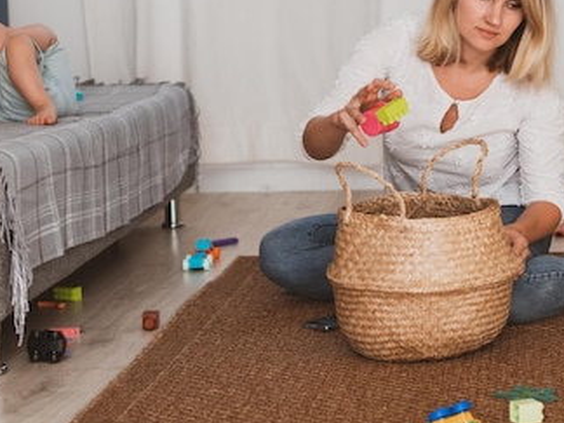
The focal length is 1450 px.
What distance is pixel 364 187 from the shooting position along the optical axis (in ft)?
15.5

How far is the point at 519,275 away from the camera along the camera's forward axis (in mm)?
2647

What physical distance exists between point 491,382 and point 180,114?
184 cm

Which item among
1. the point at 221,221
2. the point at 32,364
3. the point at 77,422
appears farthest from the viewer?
the point at 221,221

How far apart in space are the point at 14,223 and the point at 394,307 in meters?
0.69

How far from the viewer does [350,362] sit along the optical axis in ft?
8.41

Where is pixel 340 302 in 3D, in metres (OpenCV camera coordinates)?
(0.10, 0.16, 2.54)

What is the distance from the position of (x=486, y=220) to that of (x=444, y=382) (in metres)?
0.28

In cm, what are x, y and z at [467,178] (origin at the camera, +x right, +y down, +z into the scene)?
(37, -7, 291)

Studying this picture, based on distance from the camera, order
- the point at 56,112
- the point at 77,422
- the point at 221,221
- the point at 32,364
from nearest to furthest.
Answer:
the point at 77,422 → the point at 32,364 → the point at 56,112 → the point at 221,221

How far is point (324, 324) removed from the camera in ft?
9.23

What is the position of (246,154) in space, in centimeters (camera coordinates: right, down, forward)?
(-12, -19, 475)

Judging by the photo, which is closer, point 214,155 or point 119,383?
point 119,383

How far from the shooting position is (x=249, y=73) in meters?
4.70

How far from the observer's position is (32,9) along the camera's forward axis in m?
4.93

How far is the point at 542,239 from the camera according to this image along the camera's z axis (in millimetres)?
2929

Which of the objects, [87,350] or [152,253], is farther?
[152,253]

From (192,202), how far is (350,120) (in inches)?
89.5

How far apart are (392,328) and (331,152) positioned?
39 cm

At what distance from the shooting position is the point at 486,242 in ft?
8.02

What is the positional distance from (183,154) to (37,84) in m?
0.85

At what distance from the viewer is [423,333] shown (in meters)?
2.47

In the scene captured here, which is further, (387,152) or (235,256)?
(235,256)
